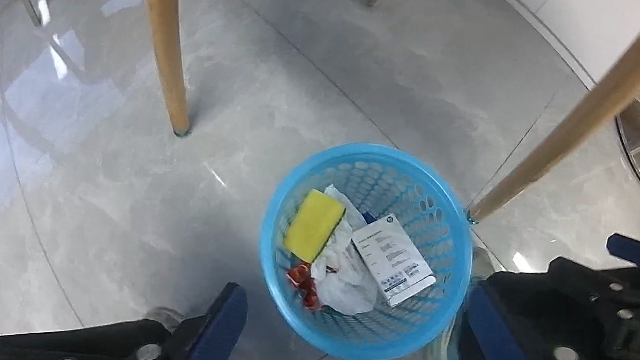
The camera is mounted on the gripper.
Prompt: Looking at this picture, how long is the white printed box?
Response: Maybe 11.1 centimeters.

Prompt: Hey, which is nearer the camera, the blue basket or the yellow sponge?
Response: Looks like the blue basket.

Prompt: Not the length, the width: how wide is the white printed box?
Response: 6.7 centimeters, roughly.

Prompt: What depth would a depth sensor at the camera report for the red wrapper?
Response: Close to 42.5 centimeters.

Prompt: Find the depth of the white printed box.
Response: About 41.6 centimeters.

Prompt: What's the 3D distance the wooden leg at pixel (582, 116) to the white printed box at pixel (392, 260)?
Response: Looks like 29.6 centimeters.

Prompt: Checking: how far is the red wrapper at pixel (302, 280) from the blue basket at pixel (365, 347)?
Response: It's about 13.6 centimeters.

